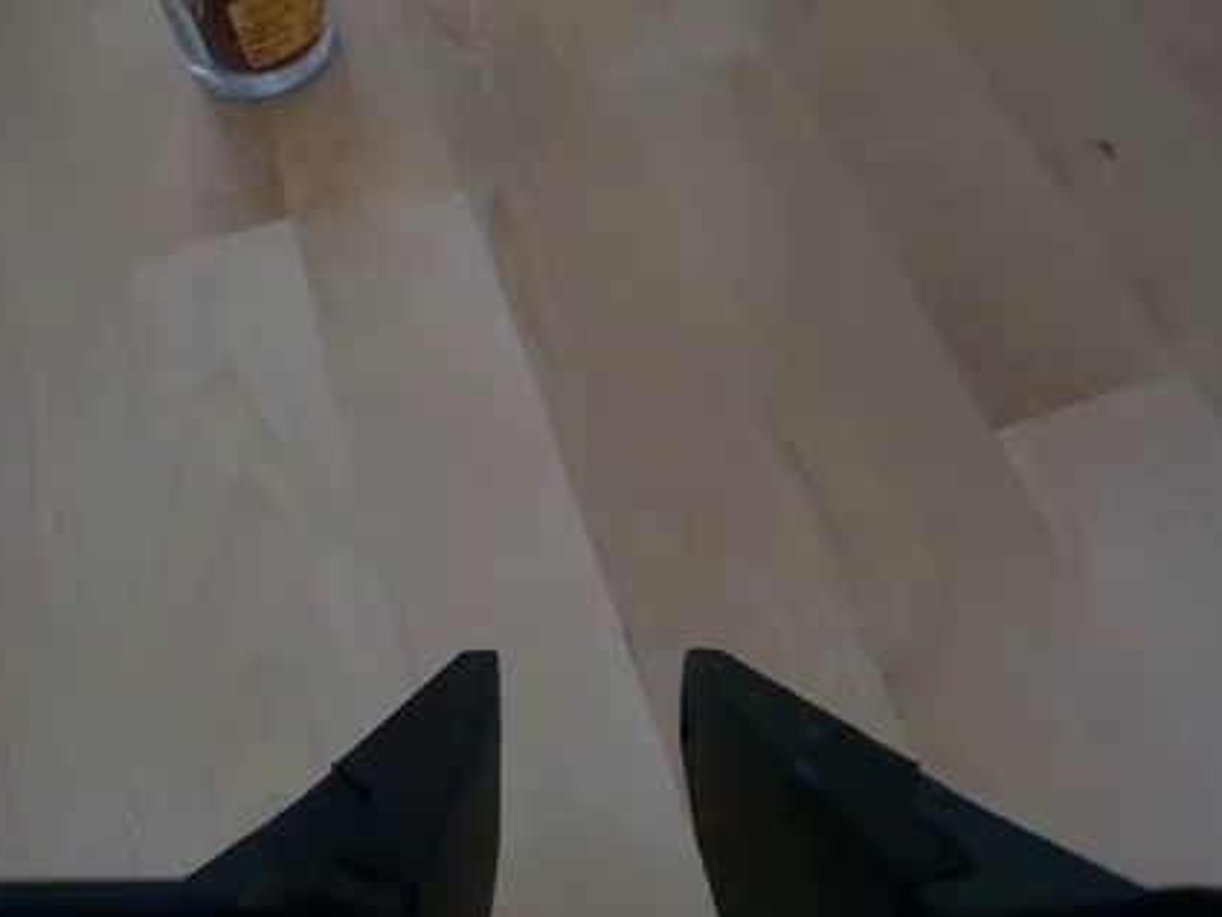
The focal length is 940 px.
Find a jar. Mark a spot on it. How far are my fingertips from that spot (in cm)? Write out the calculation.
Where the fingertips would meet: at (592, 686), depth ≈ 10.9 cm
Jar: at (251, 53), depth ≈ 23.6 cm
Forward = object depth − fingertip depth = 23.6 − 10.9 = 12.7 cm
Right of the fingertips ≈ -7.3 cm
Down from the fingertips ≈ -13.8 cm
Straight-line distance = √(forward² + right² + down²) = √(12.7² + (-7.3)² + (-13.8)²) = 20.1 cm
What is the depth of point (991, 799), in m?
0.17
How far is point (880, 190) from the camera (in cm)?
21.9
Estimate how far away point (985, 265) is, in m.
0.21
